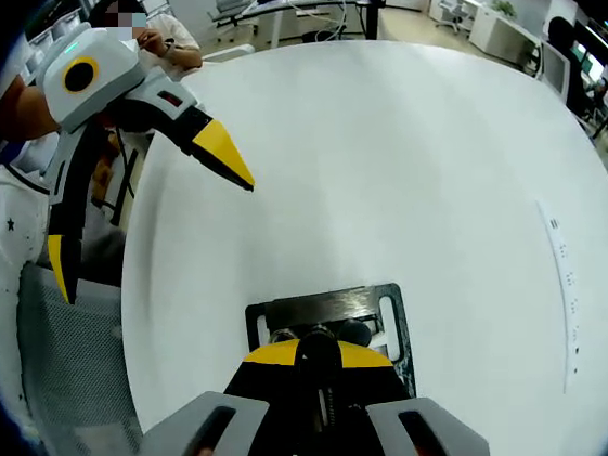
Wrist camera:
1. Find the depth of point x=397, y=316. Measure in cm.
17.9
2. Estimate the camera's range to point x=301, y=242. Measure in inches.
8.6
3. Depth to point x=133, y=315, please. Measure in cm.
20.8
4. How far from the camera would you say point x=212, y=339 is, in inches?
7.6
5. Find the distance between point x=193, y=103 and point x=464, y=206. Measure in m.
0.272
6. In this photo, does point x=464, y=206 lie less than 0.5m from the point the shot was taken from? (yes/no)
yes
